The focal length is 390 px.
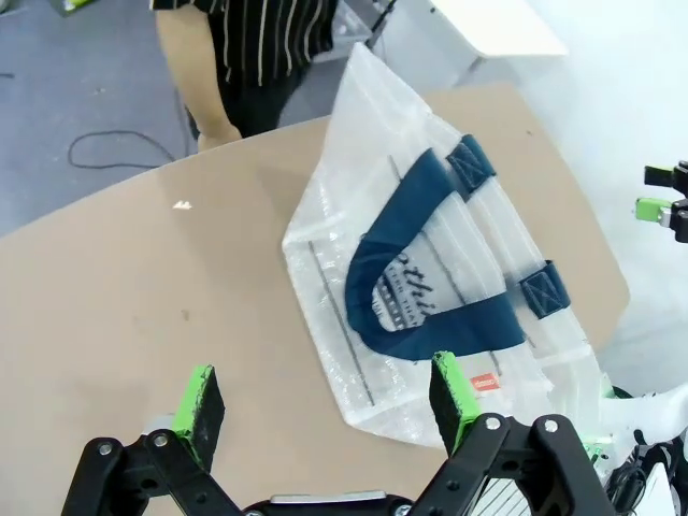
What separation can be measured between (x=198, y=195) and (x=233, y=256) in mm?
96

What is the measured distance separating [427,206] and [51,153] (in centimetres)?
167.1

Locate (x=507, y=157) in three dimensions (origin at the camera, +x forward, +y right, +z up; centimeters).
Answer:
(69.0, 30.4, 23.4)

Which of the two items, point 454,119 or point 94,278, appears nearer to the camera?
point 94,278

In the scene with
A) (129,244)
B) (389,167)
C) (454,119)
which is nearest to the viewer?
(389,167)

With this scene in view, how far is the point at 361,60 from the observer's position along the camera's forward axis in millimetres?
299

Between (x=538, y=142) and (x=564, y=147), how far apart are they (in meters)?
0.65

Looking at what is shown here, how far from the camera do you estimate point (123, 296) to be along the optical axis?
15.50 inches

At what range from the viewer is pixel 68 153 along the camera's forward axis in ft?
4.09

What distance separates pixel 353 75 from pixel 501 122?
52.6cm

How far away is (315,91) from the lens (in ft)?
5.68

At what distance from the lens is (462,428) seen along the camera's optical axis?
106 mm

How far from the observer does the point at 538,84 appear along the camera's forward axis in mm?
1216

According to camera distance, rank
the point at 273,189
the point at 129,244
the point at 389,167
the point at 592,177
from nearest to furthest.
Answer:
the point at 389,167 < the point at 129,244 < the point at 273,189 < the point at 592,177

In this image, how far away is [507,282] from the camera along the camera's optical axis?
28.3cm

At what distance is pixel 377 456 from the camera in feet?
1.45

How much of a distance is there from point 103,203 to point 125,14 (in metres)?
1.99

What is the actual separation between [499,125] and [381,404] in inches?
23.45

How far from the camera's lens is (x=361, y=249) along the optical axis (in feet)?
1.19

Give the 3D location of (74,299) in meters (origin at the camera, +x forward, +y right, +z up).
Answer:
(0.369, -0.320, -0.025)

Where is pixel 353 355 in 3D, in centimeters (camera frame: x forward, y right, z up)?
(47.1, 0.2, -9.5)

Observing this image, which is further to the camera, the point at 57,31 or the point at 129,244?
the point at 57,31

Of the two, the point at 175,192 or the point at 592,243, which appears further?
the point at 592,243
